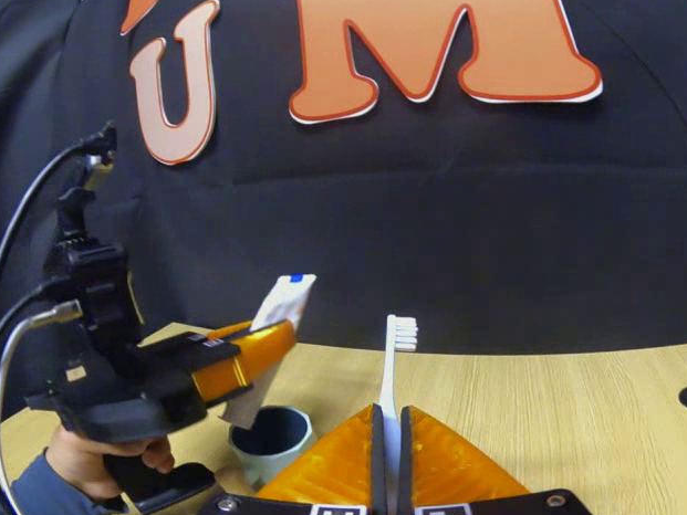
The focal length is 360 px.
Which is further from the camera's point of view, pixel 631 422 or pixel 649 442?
pixel 631 422

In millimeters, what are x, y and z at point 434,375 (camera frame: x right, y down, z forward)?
(121, 185, 452)

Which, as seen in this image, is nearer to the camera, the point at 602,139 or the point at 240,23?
the point at 602,139

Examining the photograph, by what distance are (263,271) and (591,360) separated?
522 millimetres

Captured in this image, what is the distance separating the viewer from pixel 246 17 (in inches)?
14.98

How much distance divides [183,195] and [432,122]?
44.7 cm

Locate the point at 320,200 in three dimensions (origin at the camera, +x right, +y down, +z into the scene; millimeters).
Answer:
(-31, -85, 461)

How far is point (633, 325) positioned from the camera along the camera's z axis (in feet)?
1.14

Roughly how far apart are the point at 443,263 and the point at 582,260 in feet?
0.57

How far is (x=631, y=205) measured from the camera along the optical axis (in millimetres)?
286

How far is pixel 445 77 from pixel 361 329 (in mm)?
414

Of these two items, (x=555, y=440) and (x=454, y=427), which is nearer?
(x=555, y=440)

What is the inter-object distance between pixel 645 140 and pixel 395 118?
28.0cm

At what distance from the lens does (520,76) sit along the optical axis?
279 millimetres

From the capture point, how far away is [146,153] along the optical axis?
58.9 cm

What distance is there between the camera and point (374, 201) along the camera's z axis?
428 millimetres

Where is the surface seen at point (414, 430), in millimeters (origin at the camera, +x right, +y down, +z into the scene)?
(25, 75, 118)

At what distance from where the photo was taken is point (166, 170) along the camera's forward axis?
0.58m

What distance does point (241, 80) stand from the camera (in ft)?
1.41

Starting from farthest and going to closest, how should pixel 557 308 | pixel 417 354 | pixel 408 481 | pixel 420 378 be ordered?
pixel 417 354 → pixel 420 378 → pixel 557 308 → pixel 408 481

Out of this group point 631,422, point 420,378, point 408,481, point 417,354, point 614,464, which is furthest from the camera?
point 417,354

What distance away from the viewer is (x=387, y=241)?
1.462 feet

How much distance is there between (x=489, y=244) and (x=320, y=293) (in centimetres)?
26.5
